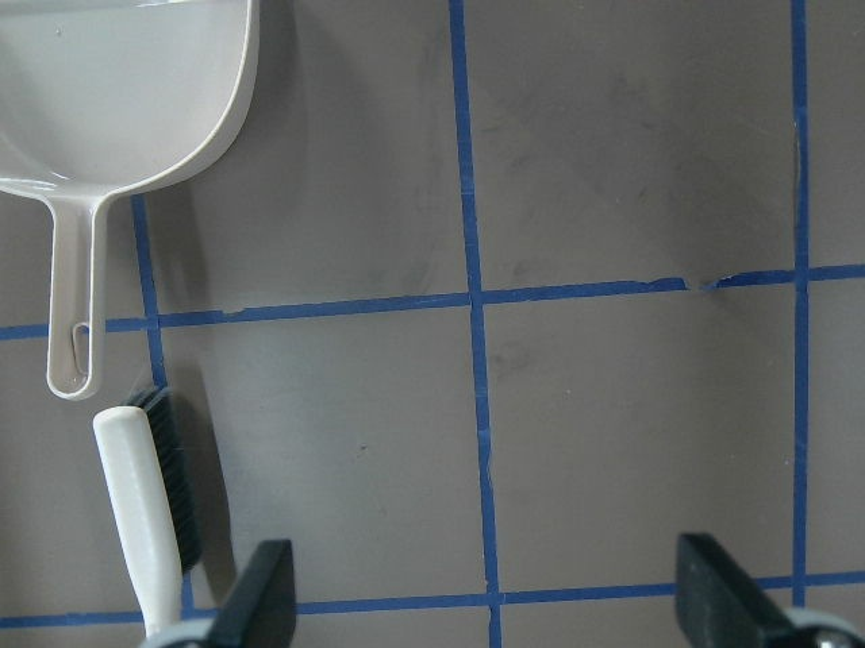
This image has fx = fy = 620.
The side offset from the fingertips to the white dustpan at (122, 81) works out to 239mm to the left.
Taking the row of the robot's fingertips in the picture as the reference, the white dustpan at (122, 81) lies above it.
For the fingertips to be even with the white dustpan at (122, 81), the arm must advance 309mm.
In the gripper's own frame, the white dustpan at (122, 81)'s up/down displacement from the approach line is 205mm up.
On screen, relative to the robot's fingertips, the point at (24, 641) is lower.
